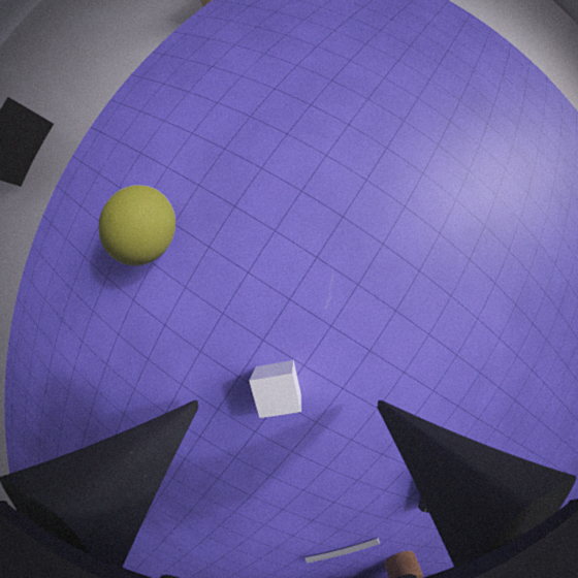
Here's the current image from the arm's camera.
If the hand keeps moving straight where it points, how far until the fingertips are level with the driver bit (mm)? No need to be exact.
About 10 mm, forward only.
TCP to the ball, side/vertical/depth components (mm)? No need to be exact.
Approximately 63 mm left, 83 mm up and 13 mm back.
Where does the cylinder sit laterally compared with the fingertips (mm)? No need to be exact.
From here, 96 mm right.
